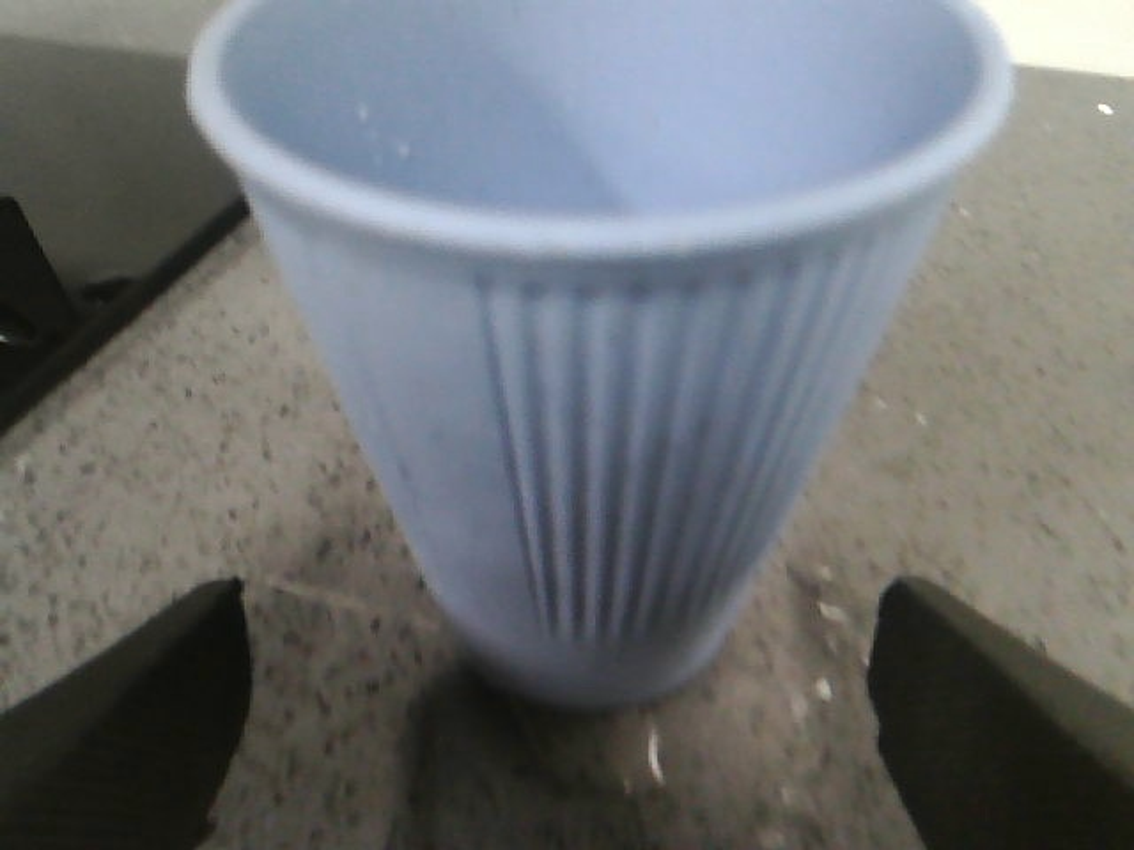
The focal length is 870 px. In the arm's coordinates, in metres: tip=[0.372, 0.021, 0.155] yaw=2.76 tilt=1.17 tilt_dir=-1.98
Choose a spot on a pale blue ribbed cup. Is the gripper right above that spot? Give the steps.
Pale blue ribbed cup: at (596, 247)
Where the gripper would land: (583, 643)
Error right in the picture ≈ -0.003 m
Error up in the picture ≈ -0.008 m, after correcting for the viewing angle (in raw pixels, the point is above the landing spot)
Picture right, in the arm's axes = (cos(yaw), sin(yaw)) = (cos(2.76), sin(2.76)) = (-0.928, 0.372)
Picture up, in the arm's axes = (-sin(yaw), cos(yaw)) = (-0.372, -0.928)
Move = error right * picture right + error up * picture up = -0.003 * (-0.928, 0.372) + (-0.008) * (-0.372, -0.928) = (0.006, 0.006) m
Goal = tip + move = (0.372, 0.021) + (0.006, 0.006) = (0.378, 0.027) m
Distance to move = sqrt(0.006^2 + 0.006^2) = 0.008 m
Lined up (within 0.02 m)? 0.008 < 0.02, so yes
